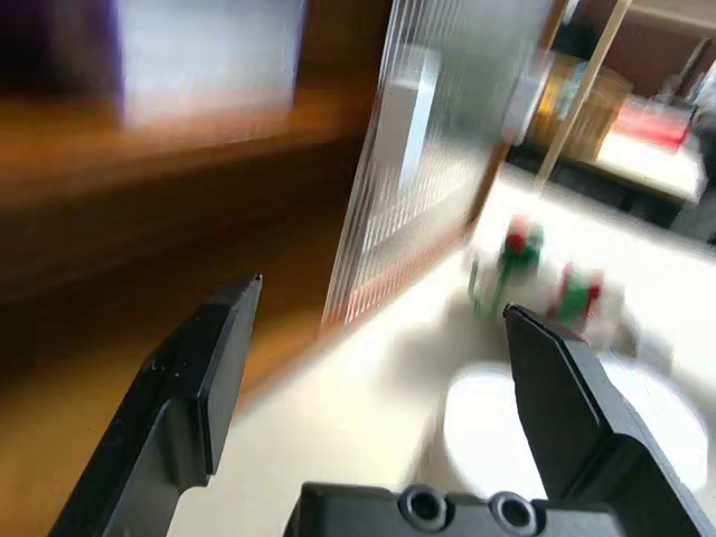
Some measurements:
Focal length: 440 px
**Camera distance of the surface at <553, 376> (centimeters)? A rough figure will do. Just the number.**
9

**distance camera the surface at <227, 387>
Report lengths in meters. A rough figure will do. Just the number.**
0.09

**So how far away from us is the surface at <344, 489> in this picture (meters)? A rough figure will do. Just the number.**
0.06

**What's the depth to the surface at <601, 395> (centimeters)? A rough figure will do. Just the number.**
8

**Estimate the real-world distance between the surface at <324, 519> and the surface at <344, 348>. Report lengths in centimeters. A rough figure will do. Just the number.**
25

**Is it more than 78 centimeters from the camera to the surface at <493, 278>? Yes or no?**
No.

